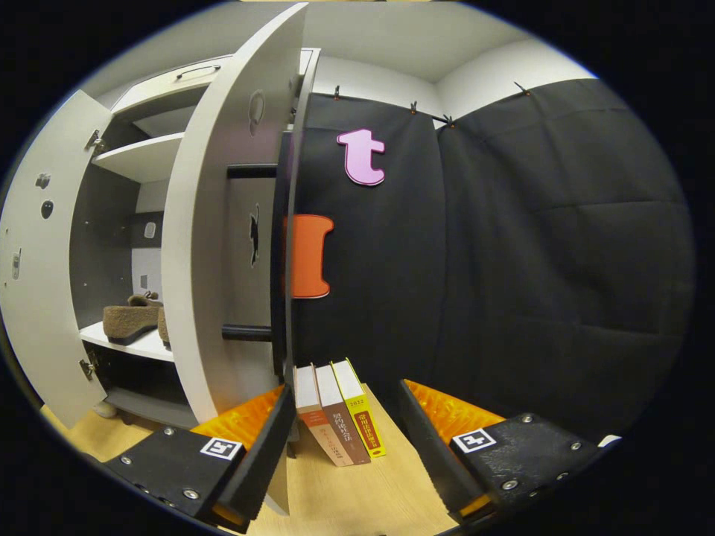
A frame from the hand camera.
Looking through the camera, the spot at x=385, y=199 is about 0.90 m away.
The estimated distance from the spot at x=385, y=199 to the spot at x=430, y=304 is 0.51 m.
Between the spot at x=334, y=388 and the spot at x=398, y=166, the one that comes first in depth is the spot at x=334, y=388.
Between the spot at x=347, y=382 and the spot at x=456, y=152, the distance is 1.09 m.
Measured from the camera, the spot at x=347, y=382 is 0.44 m away.
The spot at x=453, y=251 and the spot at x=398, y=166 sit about 0.47 m from each other.
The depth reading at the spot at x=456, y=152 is 0.90 m.
